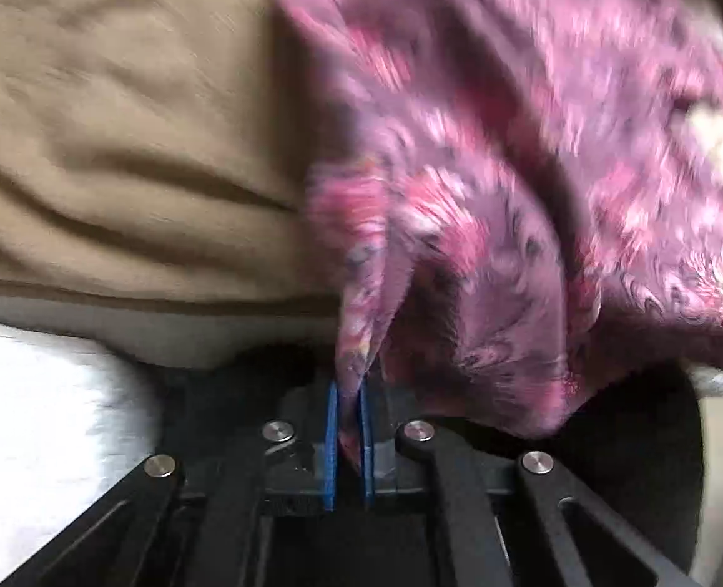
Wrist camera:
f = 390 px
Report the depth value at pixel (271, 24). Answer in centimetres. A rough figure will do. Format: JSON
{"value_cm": 15}

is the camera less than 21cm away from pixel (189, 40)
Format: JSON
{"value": true}

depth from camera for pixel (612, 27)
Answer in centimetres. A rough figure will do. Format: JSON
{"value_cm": 18}

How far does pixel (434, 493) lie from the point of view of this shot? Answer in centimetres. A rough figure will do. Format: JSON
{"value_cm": 7}

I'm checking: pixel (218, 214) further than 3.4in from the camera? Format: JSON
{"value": true}

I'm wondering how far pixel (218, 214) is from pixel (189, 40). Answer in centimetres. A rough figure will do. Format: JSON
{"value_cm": 9}

